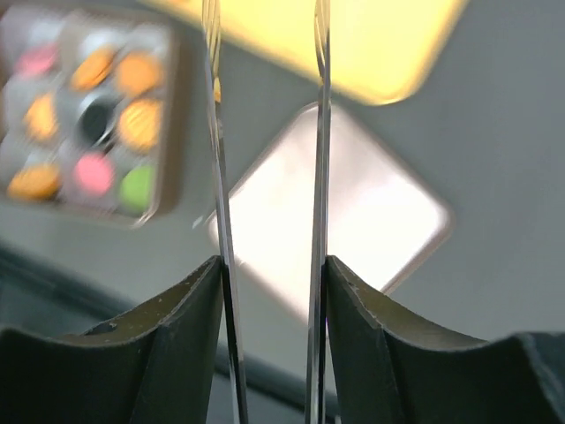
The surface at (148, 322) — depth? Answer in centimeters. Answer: Roughly 7.7 cm from the viewpoint.
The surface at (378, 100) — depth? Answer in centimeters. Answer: Roughly 32.6 cm from the viewpoint.
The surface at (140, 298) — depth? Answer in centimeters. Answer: Roughly 39.5 cm from the viewpoint.
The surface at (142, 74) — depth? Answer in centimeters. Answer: Roughly 33.4 cm from the viewpoint.
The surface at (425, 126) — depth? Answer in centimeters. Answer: Roughly 33.2 cm from the viewpoint.
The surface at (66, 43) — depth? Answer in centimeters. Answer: Roughly 33.8 cm from the viewpoint.
